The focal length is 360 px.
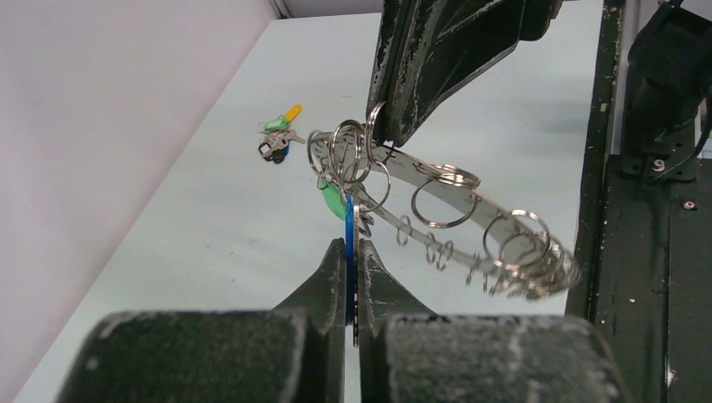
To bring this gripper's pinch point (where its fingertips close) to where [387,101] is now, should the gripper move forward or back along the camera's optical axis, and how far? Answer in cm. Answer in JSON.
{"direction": "back", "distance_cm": 2.7}

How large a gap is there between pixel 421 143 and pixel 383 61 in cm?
44.8

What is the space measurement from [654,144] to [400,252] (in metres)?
0.33

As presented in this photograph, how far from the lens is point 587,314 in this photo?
0.38m

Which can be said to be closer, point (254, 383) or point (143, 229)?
point (254, 383)

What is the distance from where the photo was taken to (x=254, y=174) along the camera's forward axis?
0.64 meters

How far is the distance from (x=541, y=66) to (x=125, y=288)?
76.1 centimetres

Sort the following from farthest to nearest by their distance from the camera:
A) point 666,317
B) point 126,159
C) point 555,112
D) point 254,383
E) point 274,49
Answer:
point 274,49, point 126,159, point 555,112, point 666,317, point 254,383

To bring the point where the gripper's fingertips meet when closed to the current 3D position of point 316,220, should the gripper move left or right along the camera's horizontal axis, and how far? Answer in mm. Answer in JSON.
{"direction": "left", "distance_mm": 61}

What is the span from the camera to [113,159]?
0.62m

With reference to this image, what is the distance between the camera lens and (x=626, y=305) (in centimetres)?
36.8

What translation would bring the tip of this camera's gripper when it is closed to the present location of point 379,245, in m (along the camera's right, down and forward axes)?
(0.030, 0.040, 0.344)

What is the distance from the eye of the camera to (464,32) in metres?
0.14

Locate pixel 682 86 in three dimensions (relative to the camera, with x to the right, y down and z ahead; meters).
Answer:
(0.329, -0.117, 0.364)

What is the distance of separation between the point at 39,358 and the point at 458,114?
769 millimetres

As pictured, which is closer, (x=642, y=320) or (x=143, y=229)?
(x=642, y=320)

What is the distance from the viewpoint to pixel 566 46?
0.57 m

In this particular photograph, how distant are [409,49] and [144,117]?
69.0cm

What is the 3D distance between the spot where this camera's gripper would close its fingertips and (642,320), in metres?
0.37

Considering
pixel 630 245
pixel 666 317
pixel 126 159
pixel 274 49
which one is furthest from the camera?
pixel 274 49

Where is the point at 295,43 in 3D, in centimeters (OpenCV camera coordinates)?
(-14.3, -35.7, 80.9)

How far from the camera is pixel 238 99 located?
76.5 cm

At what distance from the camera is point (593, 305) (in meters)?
0.38

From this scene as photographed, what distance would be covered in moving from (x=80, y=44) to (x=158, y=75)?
0.13 meters

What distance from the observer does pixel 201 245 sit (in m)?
0.59

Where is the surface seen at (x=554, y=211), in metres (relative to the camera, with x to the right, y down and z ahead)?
(0.242, 0.011, 0.444)

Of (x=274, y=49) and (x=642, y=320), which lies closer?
(x=642, y=320)
